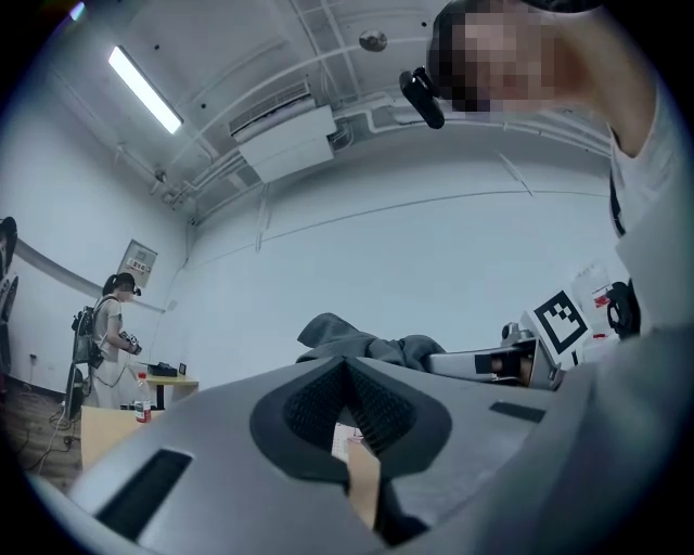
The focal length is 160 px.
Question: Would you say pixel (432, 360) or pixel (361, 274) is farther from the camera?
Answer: pixel (361, 274)

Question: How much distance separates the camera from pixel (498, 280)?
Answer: ~814 mm

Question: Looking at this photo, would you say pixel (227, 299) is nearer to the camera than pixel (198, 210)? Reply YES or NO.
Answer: YES

